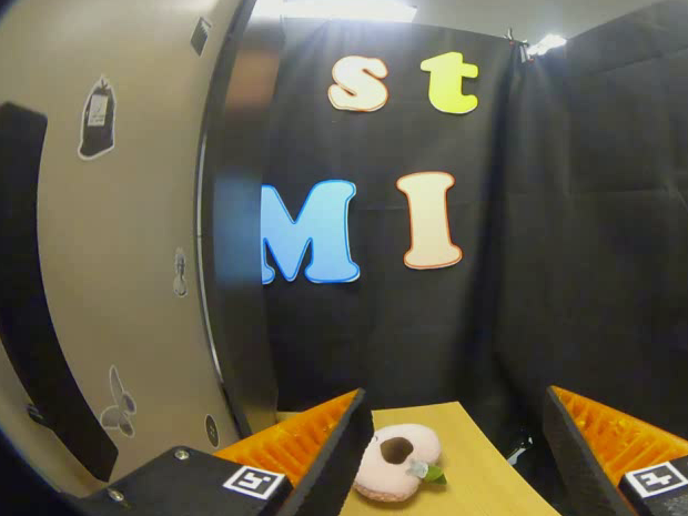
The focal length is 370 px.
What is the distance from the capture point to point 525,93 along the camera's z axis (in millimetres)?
874

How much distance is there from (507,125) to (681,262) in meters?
0.734

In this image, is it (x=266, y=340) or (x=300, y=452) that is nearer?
(x=300, y=452)

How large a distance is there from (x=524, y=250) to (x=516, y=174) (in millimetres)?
253

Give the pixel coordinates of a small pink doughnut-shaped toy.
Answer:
(395,462)

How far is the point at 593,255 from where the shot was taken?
0.621 meters

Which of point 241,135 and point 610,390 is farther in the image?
point 610,390

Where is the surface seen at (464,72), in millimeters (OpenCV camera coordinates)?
(358, -704, 985)

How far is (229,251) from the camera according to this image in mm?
420

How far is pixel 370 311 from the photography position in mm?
906

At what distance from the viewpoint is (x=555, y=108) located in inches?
29.46

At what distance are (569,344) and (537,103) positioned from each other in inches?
29.93

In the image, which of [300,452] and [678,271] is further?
[678,271]

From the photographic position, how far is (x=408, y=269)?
36.03 inches

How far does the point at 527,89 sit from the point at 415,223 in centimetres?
59.8

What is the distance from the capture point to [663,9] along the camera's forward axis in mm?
366

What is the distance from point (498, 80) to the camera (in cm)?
97.9

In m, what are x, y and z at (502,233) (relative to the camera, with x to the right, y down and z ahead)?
(0.436, -0.076, 0.913)
